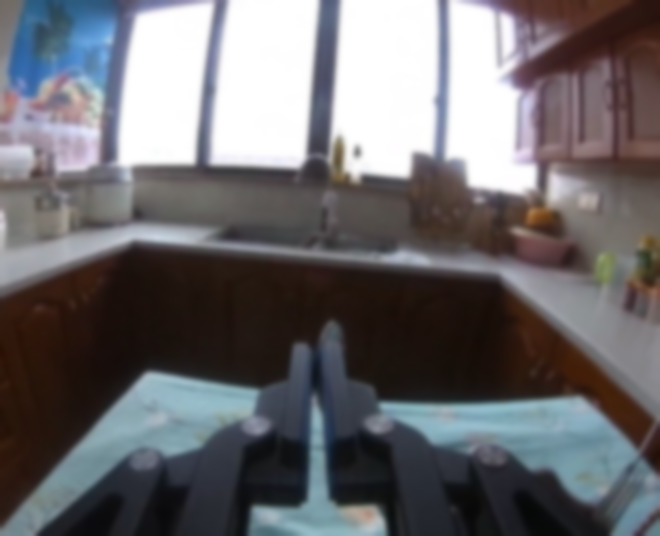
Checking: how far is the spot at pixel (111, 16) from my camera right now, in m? About 1.56 m.
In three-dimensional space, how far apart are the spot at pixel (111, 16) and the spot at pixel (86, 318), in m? About 1.87 m.
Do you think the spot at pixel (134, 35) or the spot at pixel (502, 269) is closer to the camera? The spot at pixel (502, 269).
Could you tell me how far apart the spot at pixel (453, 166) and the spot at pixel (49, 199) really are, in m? About 1.78 m.
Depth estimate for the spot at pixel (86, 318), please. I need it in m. About 1.08 m.
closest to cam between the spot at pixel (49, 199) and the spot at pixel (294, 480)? The spot at pixel (294, 480).
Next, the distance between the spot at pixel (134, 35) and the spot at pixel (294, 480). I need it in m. About 2.62 m.
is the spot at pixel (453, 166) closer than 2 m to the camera Yep.
